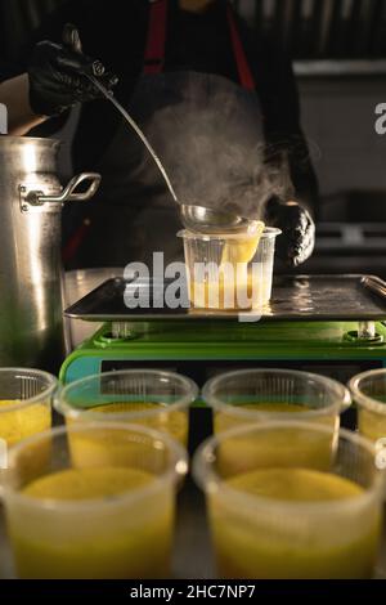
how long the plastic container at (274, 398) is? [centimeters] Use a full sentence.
The object referred to as the plastic container at (274, 398) is roughly 13.3 centimeters long.

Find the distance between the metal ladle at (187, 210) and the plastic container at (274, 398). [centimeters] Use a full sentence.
Measured point to point, the metal ladle at (187, 210) and the plastic container at (274, 398) are 31.3 centimeters apart.

